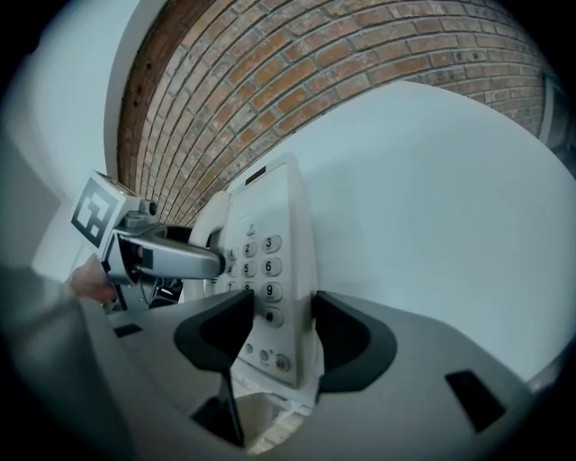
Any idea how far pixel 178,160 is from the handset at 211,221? about 690 mm
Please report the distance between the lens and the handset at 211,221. about 140 mm
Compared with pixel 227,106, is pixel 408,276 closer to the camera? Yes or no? yes
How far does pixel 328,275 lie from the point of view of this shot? about 168 mm
